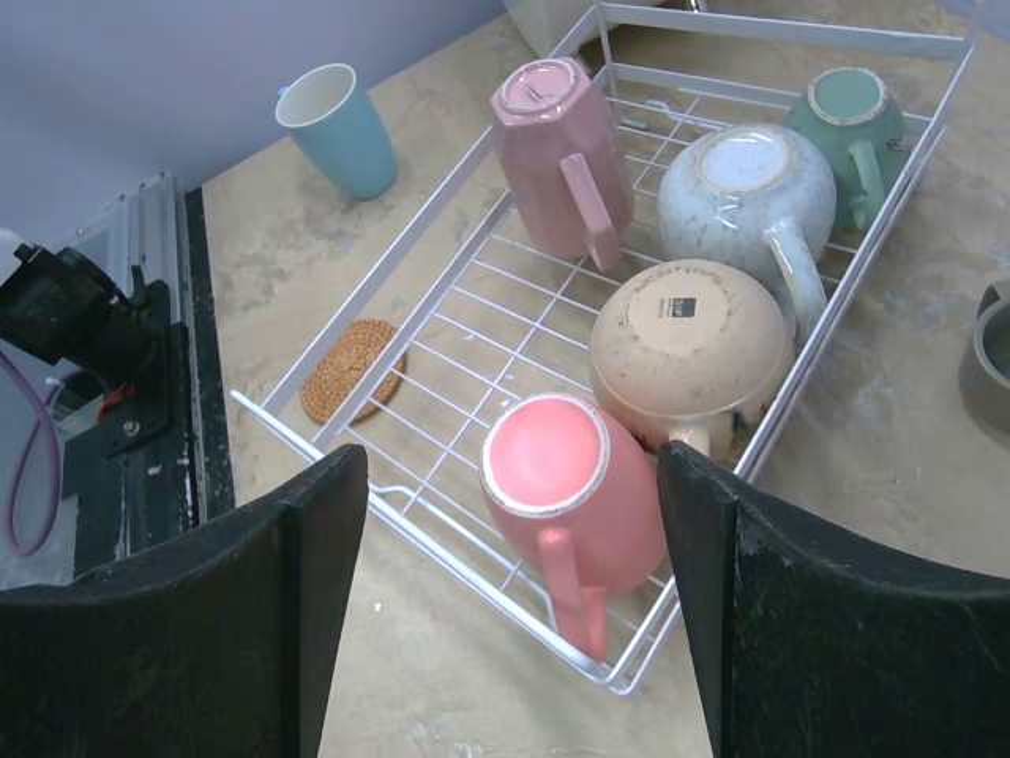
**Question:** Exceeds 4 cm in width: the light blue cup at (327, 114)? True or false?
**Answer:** True.

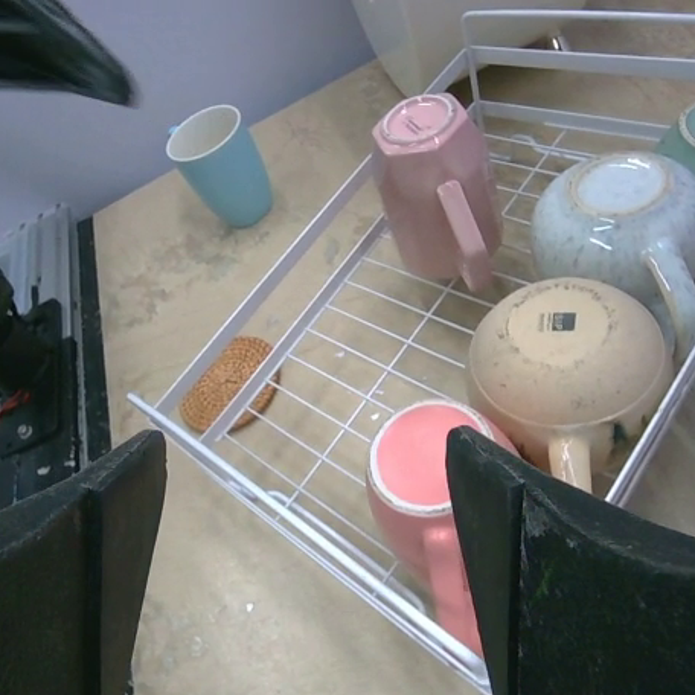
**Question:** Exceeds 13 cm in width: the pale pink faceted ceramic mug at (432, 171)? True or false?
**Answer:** False.

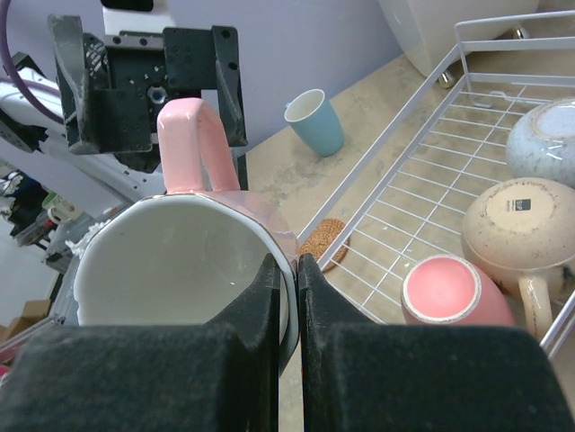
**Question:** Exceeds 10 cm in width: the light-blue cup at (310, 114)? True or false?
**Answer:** False.

